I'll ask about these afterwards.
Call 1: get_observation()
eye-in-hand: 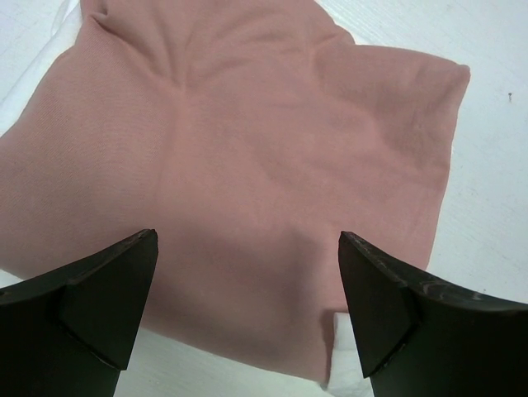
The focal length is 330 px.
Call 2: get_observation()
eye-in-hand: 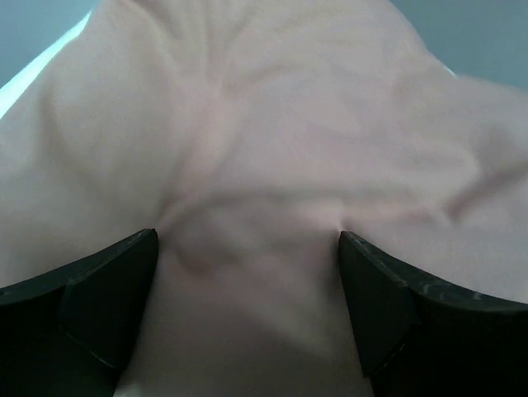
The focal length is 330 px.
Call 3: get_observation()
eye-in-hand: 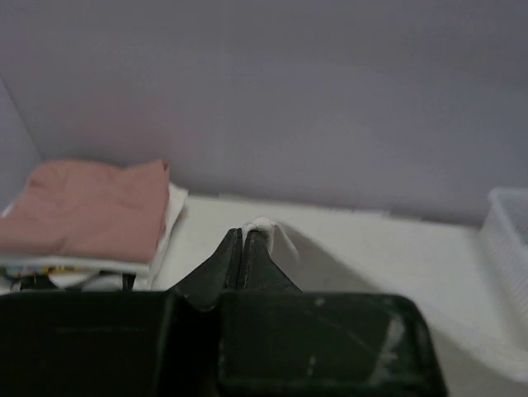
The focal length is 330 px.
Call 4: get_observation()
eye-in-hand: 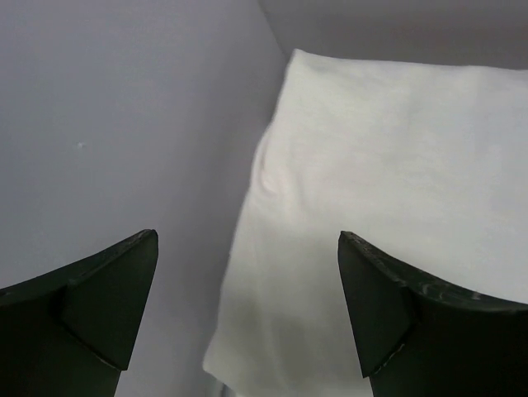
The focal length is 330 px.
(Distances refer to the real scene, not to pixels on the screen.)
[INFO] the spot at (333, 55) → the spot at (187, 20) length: 161 millimeters
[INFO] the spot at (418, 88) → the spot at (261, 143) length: 149 millimeters
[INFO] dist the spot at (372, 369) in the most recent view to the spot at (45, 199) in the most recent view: 160 millimeters
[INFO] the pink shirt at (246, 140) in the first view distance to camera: 193 millimeters
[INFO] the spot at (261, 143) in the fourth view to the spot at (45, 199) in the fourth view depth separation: 174 millimeters
